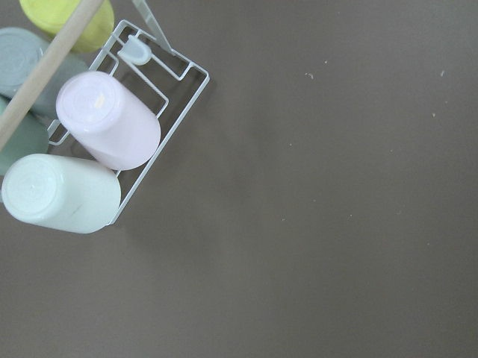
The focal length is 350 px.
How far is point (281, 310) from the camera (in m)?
0.429
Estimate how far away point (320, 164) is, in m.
0.435
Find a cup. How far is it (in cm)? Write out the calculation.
Position in the image: (60, 193)
Edge pixels: (54, 228), (67, 157)
Apparent size = sqrt((67 - 54)^2 + (228 - 157)^2) = 72 px
Physical size: about 6.1 cm
Depth = focal length * physical size / apparent size = 350 * 6.1 / 72 = 29.7 cm
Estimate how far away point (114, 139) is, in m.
0.298
